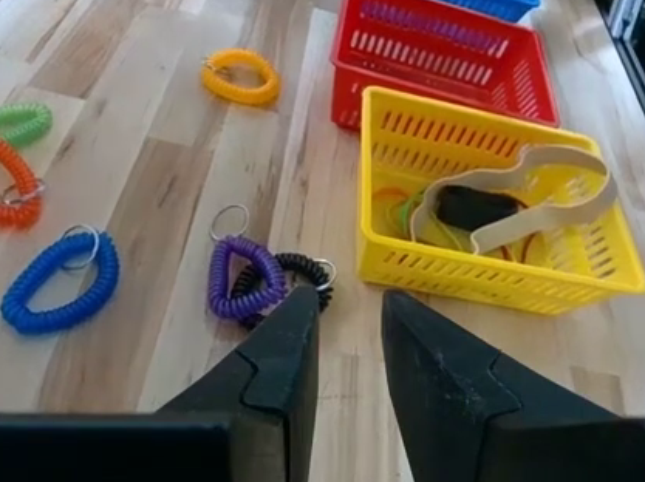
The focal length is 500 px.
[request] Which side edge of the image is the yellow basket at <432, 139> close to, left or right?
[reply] right
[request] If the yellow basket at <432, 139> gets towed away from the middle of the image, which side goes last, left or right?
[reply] left
